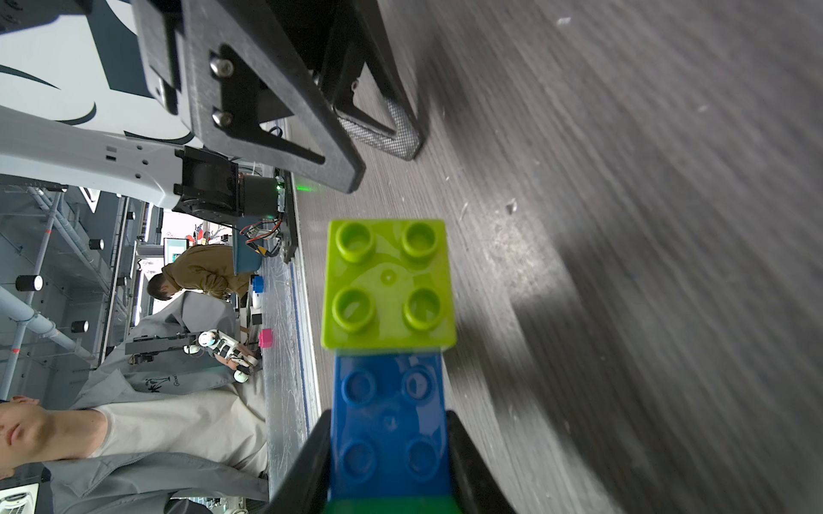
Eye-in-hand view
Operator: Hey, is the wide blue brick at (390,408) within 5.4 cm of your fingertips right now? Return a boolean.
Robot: true
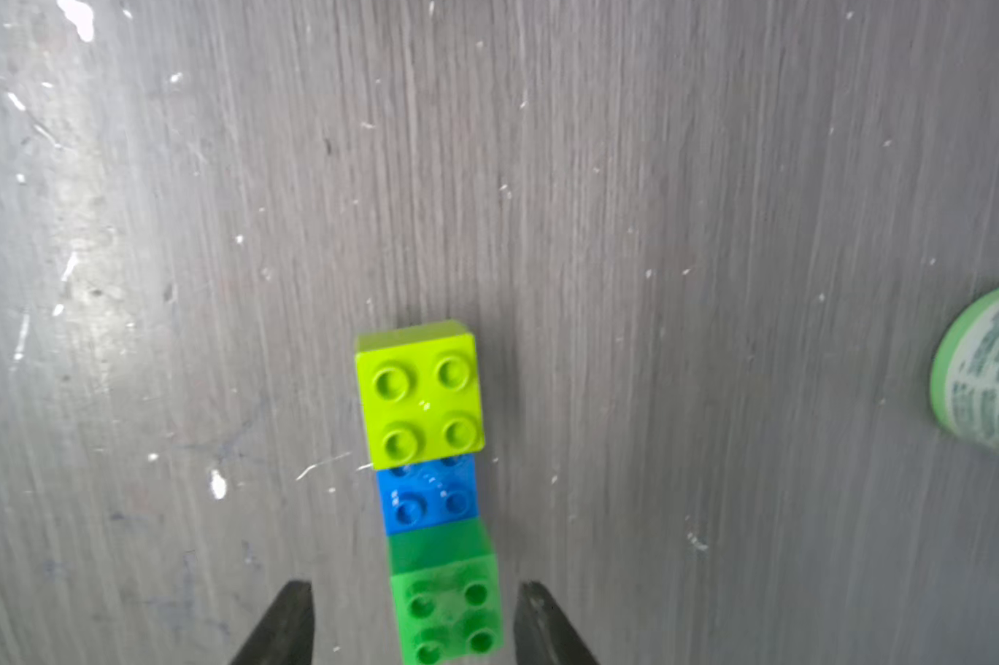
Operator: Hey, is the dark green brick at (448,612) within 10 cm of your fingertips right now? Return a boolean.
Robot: true
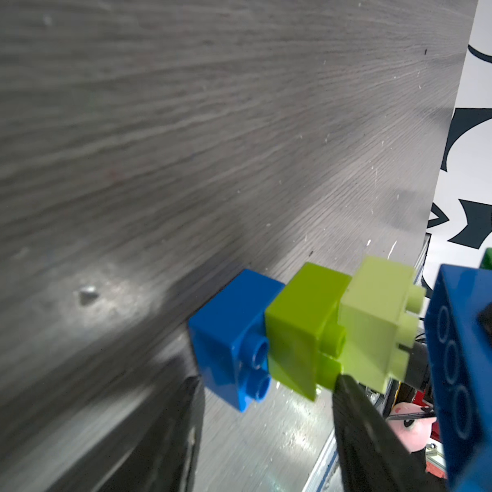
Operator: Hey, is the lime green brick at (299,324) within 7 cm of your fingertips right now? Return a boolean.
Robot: true
